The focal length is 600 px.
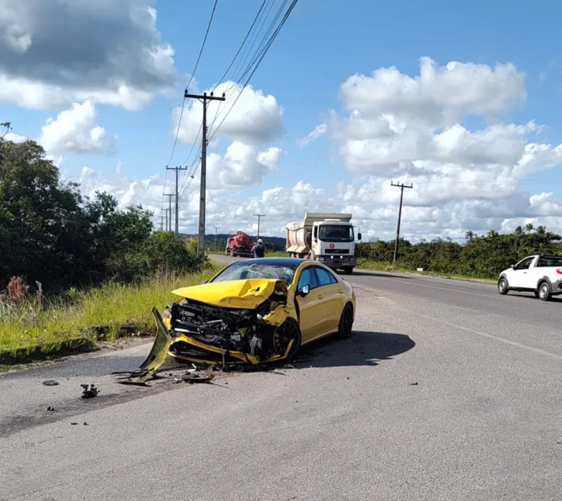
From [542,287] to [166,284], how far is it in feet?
45.1

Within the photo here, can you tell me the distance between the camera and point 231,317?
7.93 metres

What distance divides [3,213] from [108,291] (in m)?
13.3

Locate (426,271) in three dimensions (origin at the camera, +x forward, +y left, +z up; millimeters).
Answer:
(51312, -12464, -1759)

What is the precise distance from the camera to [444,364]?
8477 millimetres

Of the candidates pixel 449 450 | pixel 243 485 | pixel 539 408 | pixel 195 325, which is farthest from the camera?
pixel 195 325

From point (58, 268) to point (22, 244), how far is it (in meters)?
2.50

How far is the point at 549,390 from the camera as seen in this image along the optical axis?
708 cm

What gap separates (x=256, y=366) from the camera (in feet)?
26.6

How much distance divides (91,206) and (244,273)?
2215 centimetres

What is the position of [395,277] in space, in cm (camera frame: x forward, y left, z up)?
(3581, -683, -160)

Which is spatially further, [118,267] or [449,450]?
[118,267]

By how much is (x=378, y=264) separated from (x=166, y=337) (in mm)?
49631

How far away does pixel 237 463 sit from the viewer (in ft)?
15.1

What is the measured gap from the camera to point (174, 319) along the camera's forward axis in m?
8.29

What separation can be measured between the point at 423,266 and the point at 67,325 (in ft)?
156

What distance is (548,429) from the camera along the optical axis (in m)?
5.56

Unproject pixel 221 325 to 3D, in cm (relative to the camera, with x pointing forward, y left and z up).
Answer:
(795, 78, -100)

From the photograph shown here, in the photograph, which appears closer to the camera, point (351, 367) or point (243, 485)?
point (243, 485)

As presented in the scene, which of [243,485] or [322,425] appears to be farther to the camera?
[322,425]

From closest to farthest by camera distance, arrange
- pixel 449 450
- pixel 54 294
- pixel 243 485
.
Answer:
pixel 243 485, pixel 449 450, pixel 54 294

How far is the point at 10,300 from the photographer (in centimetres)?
1354

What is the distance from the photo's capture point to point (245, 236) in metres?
69.6
